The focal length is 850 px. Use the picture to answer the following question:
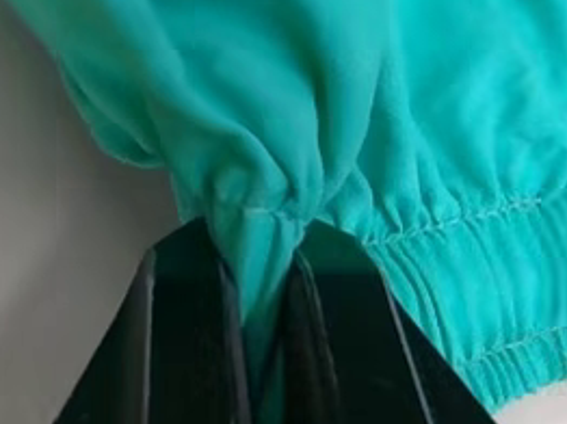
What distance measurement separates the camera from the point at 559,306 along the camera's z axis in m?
0.12

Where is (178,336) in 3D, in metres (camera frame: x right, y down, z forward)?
(-0.009, 0.010, 0.069)

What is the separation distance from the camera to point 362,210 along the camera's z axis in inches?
4.11

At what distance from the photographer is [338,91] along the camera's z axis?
0.09 m

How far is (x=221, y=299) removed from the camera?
7.2 centimetres

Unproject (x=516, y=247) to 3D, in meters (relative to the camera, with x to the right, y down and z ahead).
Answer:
(0.030, 0.005, 0.116)

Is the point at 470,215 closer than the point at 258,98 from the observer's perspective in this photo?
No

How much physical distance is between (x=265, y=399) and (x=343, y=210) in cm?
3.1

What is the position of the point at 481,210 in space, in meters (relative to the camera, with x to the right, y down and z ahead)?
(0.026, 0.000, 0.116)

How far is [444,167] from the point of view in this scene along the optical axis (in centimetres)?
11.4

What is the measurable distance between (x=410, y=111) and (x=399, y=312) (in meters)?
0.04

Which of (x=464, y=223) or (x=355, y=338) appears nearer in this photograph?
(x=355, y=338)

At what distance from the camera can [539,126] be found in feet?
0.39

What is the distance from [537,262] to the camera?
0.384 feet

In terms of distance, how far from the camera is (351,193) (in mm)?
104

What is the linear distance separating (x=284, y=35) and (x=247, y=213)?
22 millimetres

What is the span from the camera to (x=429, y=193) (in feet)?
0.36
